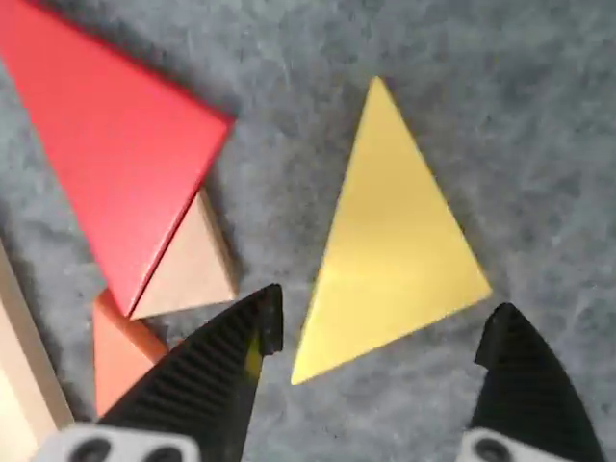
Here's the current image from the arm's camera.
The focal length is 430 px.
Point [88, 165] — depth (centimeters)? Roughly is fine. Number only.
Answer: 12
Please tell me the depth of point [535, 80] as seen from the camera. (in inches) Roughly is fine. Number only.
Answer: 5
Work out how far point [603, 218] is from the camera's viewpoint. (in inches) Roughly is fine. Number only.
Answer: 5
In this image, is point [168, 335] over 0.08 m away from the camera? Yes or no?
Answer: Yes
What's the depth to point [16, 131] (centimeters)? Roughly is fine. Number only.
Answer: 12
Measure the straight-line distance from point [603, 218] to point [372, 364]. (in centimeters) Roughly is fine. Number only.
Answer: 8
